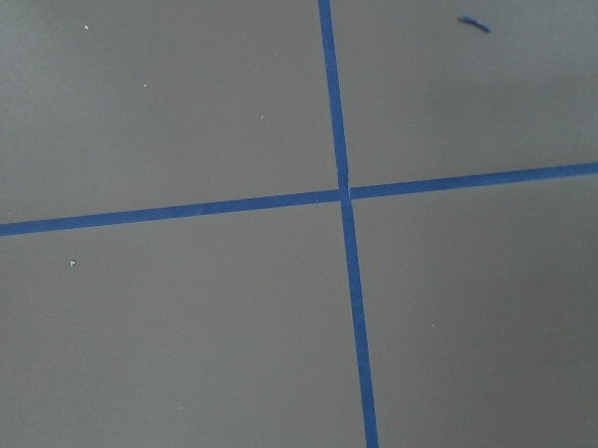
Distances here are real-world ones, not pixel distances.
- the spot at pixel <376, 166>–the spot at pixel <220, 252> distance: 154 millimeters
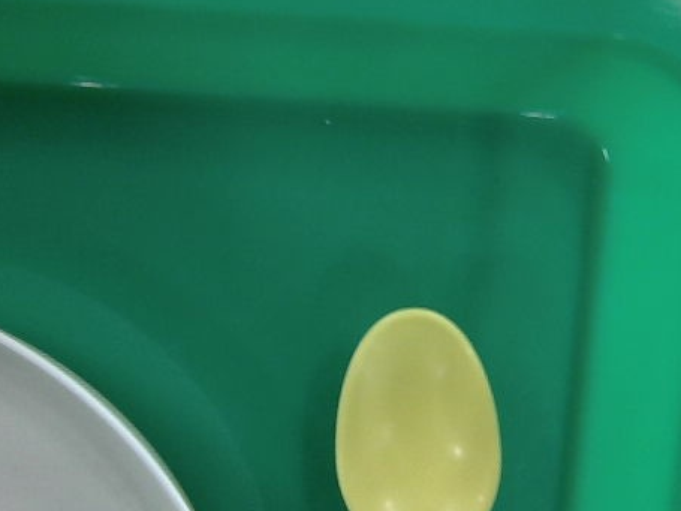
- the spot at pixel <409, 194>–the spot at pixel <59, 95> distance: 80 millimeters
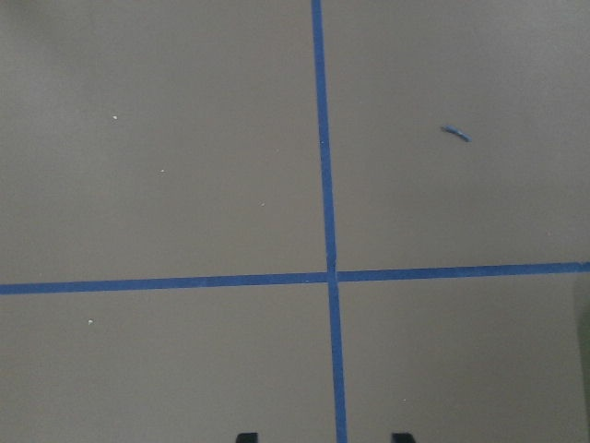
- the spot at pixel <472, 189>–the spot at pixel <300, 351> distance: 230 millimeters
